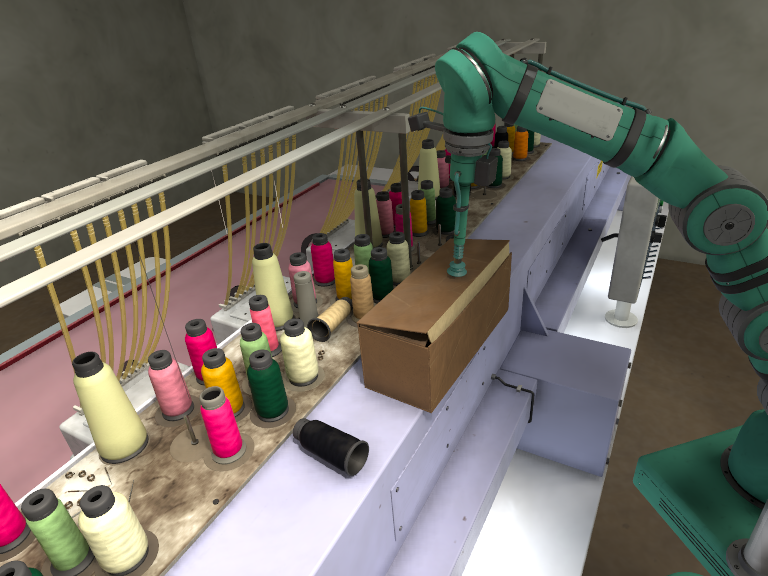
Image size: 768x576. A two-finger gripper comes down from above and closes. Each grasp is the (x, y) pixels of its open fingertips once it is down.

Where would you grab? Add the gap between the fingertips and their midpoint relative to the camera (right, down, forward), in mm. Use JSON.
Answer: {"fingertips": [[241, 380], [286, 368]], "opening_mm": 67, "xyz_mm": [-175, 127, 772]}

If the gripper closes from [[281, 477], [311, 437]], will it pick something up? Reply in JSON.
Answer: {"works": false, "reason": "finger_hits_object"}

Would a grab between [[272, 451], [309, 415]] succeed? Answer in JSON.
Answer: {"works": false, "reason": "slips"}

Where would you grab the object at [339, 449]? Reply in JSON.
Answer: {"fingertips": [[313, 472], [349, 432]]}

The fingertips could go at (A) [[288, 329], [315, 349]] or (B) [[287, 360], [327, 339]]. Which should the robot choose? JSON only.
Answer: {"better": "A", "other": "misses"}

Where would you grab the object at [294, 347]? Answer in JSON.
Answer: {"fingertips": [[275, 348], [316, 332]]}

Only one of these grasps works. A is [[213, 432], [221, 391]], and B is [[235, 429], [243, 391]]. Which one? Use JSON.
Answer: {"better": "A", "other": "slips"}

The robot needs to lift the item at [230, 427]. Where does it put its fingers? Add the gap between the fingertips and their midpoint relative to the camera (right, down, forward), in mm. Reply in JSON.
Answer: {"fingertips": [[194, 428], [236, 396]], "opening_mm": 71, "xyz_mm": [-227, 168, 712]}

